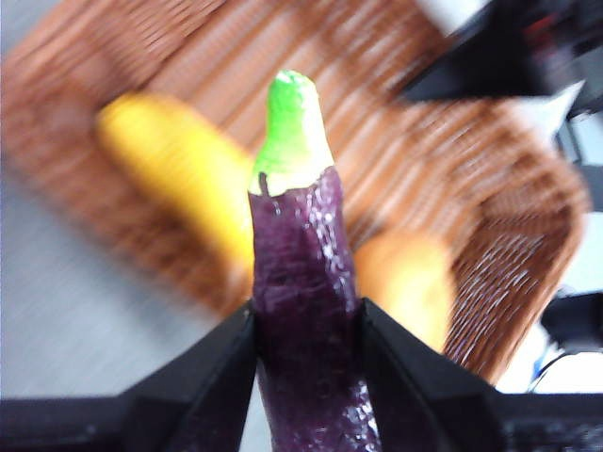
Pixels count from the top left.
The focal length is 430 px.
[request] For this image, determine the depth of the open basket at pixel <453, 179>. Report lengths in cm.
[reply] ~34.6 centimeters
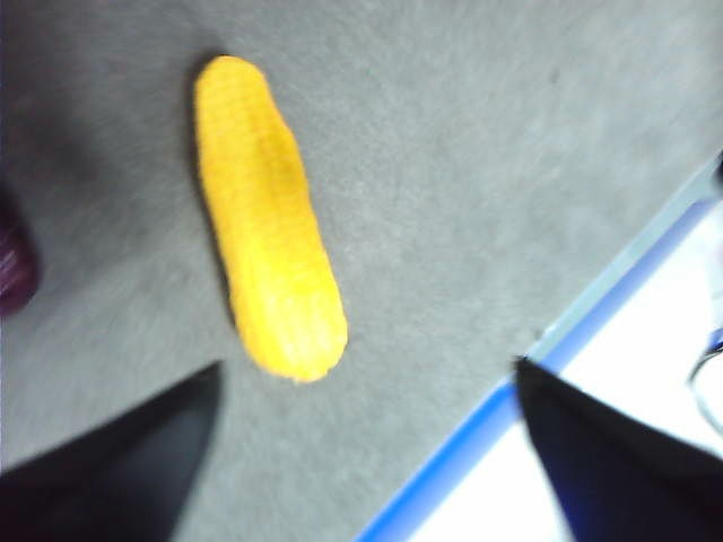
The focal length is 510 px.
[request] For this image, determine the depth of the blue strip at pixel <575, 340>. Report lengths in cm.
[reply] ~33.6 centimeters
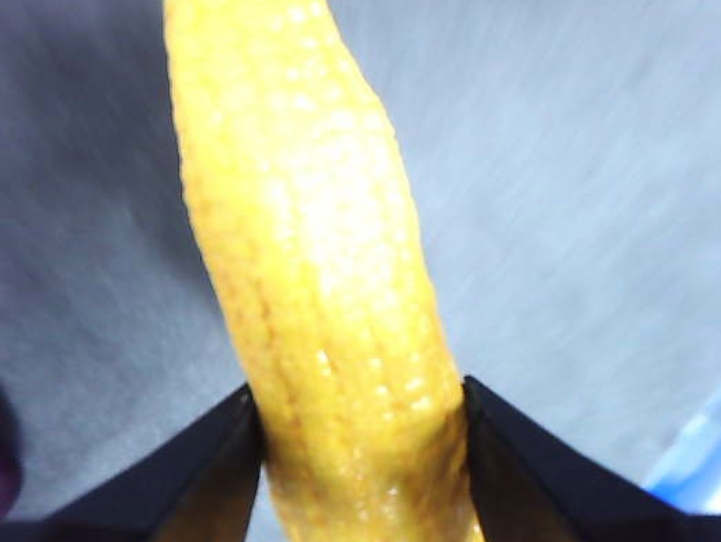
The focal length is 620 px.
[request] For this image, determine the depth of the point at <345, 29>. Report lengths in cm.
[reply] ~26.1 centimeters
